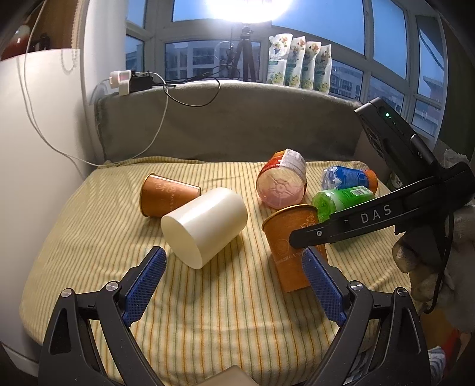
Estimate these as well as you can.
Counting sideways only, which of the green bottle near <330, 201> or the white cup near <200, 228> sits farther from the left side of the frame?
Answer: The green bottle
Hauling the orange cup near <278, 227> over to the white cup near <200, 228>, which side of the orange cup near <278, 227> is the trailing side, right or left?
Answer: Right
